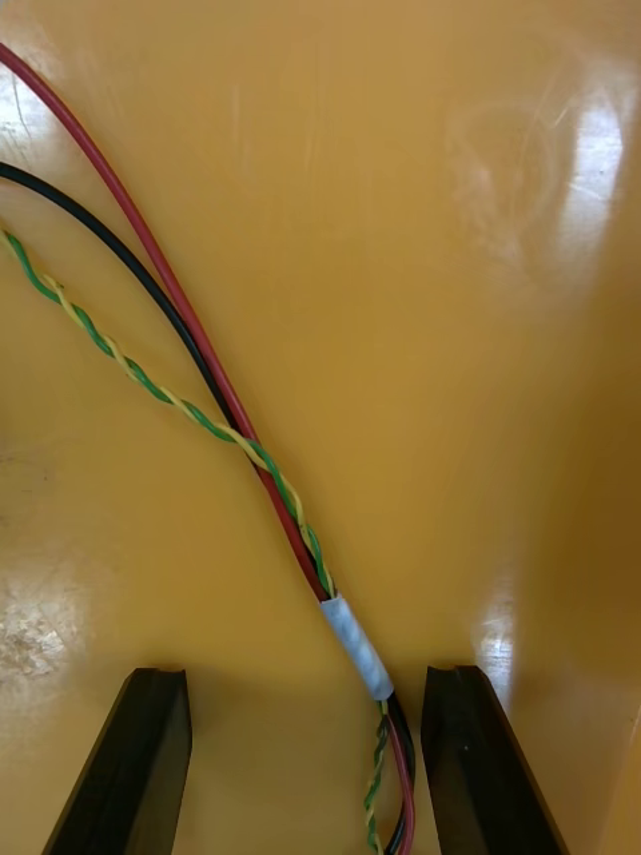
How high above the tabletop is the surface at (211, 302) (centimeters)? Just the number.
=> 0.0
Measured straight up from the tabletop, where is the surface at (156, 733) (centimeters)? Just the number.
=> 1.6
